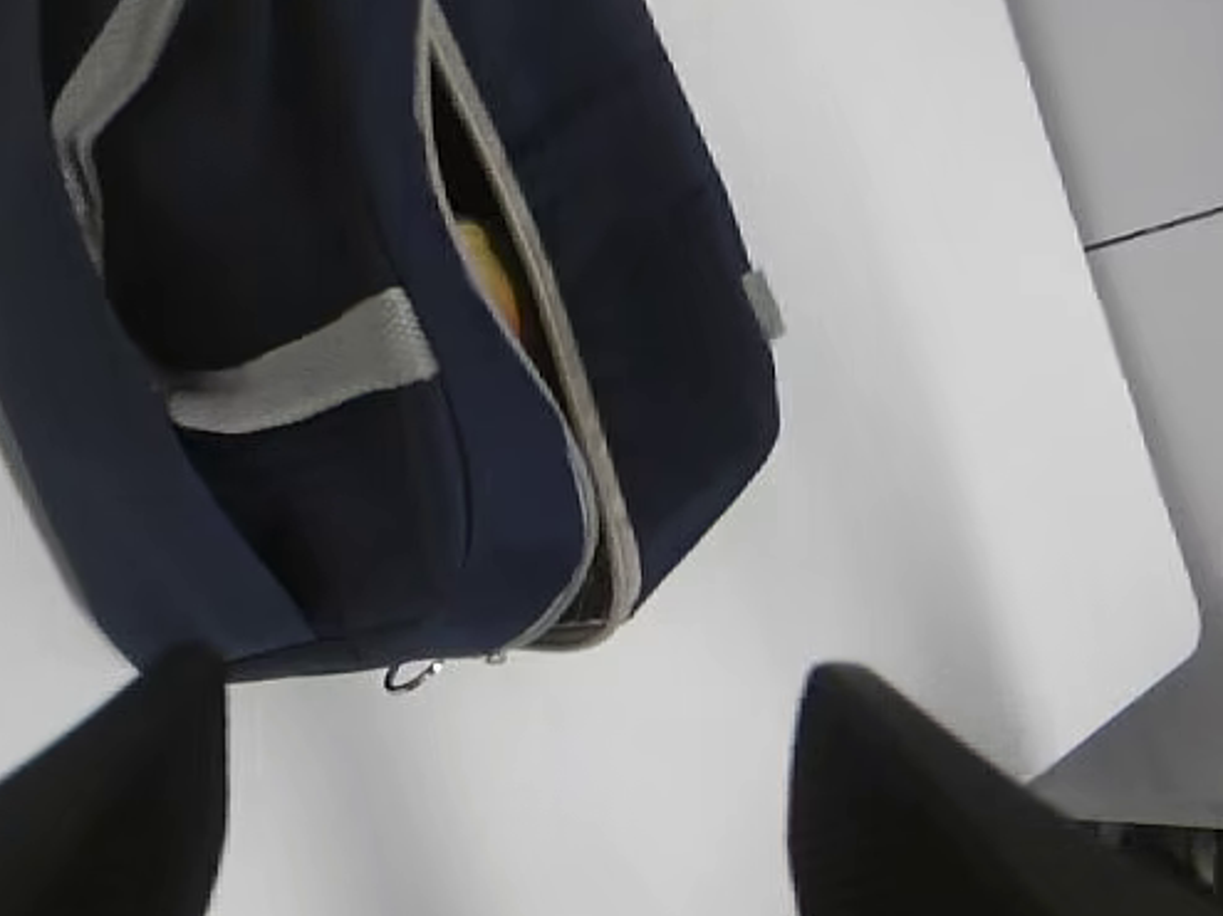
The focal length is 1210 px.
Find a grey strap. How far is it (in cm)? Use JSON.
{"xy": [377, 350], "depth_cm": 26.7}
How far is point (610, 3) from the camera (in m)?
0.317
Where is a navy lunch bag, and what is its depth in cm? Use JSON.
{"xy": [360, 293], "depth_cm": 27.0}
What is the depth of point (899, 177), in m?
0.703
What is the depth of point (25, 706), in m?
0.401
